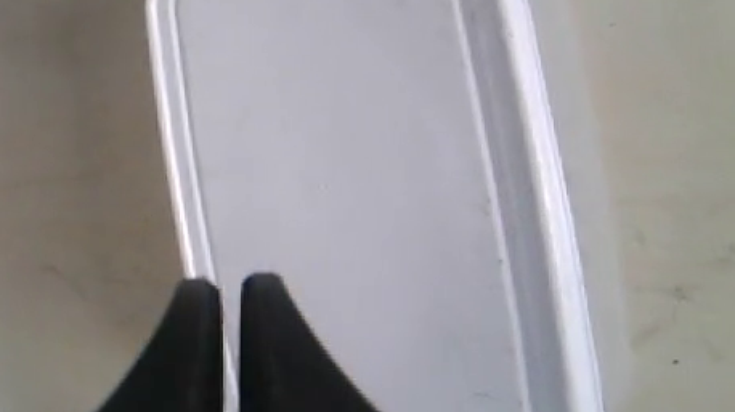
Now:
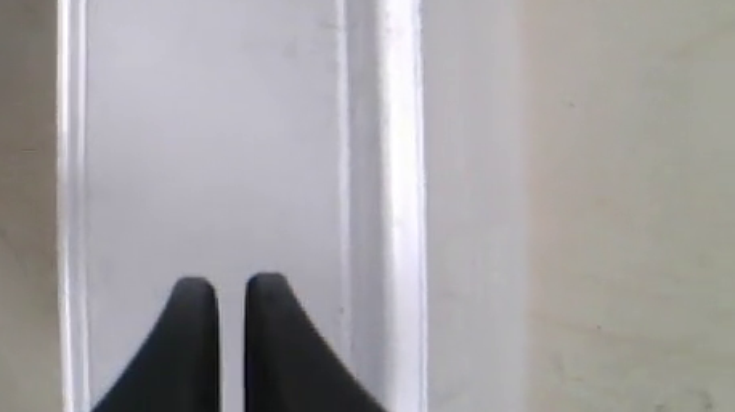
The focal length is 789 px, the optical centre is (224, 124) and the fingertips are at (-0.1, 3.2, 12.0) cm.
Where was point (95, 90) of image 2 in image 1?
[195, 83]
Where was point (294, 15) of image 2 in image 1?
out of view
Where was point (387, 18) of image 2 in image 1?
out of view
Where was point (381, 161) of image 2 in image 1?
[509, 69]
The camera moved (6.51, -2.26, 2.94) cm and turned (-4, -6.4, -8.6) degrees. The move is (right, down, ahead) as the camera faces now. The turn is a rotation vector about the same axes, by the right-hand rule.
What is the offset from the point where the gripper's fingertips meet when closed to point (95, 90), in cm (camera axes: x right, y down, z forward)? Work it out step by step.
In image 1: (195, 83)
Lens distortion: small
With the camera's turn undone = (195, 83) rotated by (4, 6.4, 8.6) degrees = (294, 30)
Disparity in x = 294 - 95 = 199 px
Pixels from centre = 294 - 224 = 70 px
Depth = (focal length × move right - pixels from centre × move ahead) / disparity = (789 × 6.51 - 70 × 2.94) / 199 = (5136.39 - 205.8) / 199 = 4930.59 / 199 = 24.8 cm
Right of the camera = (x - centre x) × depth / focal length = (95 - 224) × 24.8 / 789 = -4.1 cm
Down from the camera = (y - centre y) × depth / focal length = (90 - 124) × 24.8 / 789 = -1.1 cm
Offset = (right, down, depth) - fingertips = (-4.1, -1.1, 24.8) - (-0.1, 3.2, 12.0) = (-4.0, -4.3, 12.8) cm
Between the fingers? no
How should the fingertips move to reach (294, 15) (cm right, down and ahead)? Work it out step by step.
In image 1: out of view, so can't triangulate
Depth ≈ 18.5 cm
Right of the camera = (x - centre x) × depth / focal length = (294 - 224) × 18.5 / 789 = 1.6 cm
Down from the camera = (y - centre y) × depth / focal length = (15 - 124) × 18.5 / 789 = -2.6 cm
Offset = (right, down, depth) - fingertips = (1.6, -2.6, 18.5) - (-0.1, 3.2, 12.0) = (1.7, -5.8, 6.5) cm
Between the fingers? no
